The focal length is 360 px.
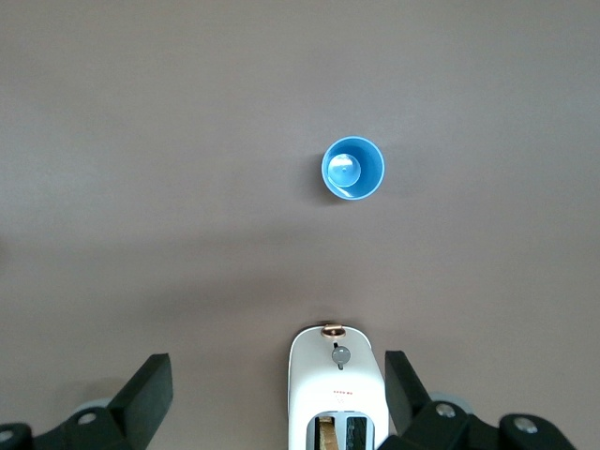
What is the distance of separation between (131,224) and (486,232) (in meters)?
0.58

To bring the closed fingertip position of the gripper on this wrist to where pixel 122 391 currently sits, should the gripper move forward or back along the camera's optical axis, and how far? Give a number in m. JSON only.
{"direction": "back", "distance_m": 0.044}

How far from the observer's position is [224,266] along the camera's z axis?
0.60 meters

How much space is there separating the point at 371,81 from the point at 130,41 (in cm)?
37.9

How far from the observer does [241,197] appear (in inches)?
23.20

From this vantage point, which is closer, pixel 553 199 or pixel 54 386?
pixel 553 199

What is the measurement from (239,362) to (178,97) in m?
0.45

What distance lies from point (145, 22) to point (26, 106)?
23.3 cm

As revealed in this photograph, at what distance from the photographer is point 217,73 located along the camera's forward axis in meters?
0.56

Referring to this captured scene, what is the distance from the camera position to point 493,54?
0.56 metres

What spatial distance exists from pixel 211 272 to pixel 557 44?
0.66m

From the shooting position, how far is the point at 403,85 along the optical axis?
56.7 cm

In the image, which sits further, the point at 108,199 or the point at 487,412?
the point at 487,412

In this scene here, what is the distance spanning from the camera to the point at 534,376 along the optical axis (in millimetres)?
629

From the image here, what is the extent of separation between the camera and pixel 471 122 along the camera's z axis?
1.880 feet

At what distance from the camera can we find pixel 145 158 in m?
0.58

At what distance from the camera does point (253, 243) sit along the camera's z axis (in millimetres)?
599

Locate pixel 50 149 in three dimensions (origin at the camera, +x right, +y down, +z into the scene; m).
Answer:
(-0.406, -0.124, 0.579)

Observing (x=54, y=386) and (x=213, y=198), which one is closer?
(x=213, y=198)

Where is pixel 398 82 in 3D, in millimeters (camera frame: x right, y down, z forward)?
(151, -225, 566)

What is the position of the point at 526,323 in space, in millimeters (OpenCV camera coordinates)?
(384, 167, 616)

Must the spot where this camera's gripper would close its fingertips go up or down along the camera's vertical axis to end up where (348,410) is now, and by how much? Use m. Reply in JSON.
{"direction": "down", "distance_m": 0.178}

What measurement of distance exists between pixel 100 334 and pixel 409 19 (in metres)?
0.72

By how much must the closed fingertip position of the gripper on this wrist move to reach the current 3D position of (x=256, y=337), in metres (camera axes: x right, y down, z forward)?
(-0.068, 0.131, 0.457)

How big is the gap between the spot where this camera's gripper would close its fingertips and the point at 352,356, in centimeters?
37.4
